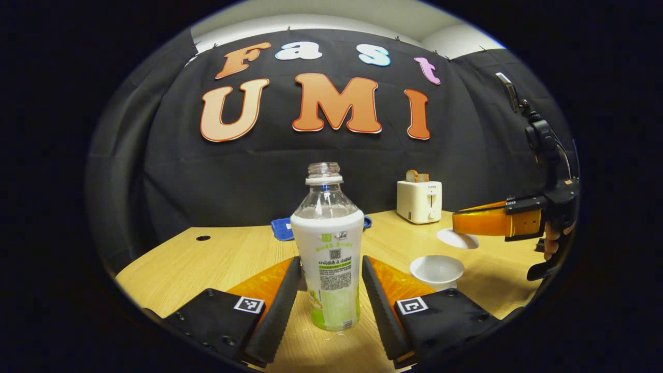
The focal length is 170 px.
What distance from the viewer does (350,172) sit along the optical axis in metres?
0.584

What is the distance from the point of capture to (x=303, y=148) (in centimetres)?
52.9

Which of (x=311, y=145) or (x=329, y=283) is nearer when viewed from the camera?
(x=329, y=283)

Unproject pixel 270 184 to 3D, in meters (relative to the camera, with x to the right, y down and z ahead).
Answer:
(-0.208, -0.017, 0.530)

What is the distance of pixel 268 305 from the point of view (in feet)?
0.213

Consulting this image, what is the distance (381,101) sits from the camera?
1.842 ft

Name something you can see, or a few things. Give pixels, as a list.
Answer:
- lid (456, 239)
- open white teacup (438, 269)
- clear water bottle (327, 259)

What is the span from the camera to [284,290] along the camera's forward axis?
8.5 cm

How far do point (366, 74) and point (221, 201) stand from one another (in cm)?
82.8

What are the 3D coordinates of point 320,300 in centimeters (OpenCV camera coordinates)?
(-0.9, 11.1, 11.1)

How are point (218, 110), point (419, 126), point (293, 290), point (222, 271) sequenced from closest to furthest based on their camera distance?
point (293, 290) → point (222, 271) → point (218, 110) → point (419, 126)

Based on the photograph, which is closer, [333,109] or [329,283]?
[329,283]

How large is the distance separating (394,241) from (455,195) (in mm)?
629

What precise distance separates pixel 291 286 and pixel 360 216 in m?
0.080

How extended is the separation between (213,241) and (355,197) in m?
0.526

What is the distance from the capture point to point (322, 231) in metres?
0.099

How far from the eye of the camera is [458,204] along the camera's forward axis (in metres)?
0.711

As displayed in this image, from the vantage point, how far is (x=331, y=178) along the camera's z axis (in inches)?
4.51
